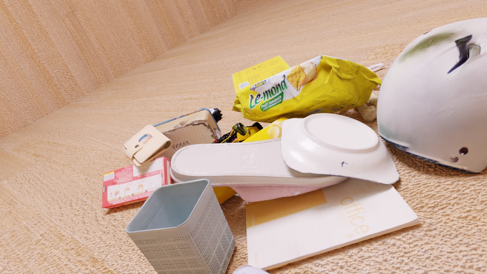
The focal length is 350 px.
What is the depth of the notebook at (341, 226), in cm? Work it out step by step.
Edges: (247, 251), (413, 210)
Real size ≈ 23.0 cm
Size in pixels = √((413 − 247)² + (251 − 210)²) = 171 px
Distance from the camera = focal length × real size / size in pixels = 350 × 23.0 / 171 = 47.1 cm
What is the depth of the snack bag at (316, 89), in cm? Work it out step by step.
Edges: (234, 101), (381, 81)
Real size ≈ 27.8 cm
Size in pixels = √((381 − 234)² + (101 − 81)²) = 148 px
Distance from the camera = focal length × real size / size in pixels = 350 × 27.8 / 148 = 65.7 cm
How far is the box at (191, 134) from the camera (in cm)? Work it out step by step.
Edges: (157, 156), (220, 134)
Real size ≈ 15.6 cm
Size in pixels = √((220 − 157)² + (156 − 134)²) = 67 px
Distance from the camera = focal length × real size / size in pixels = 350 × 15.6 / 67 = 81.5 cm
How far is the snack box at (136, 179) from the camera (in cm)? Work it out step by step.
Edges: (102, 192), (170, 174)
Real size ≈ 14.2 cm
Size in pixels = √((170 − 102)² + (192 − 174)²) = 70 px
Distance from the camera = focal length × real size / size in pixels = 350 × 14.2 / 70 = 71.0 cm
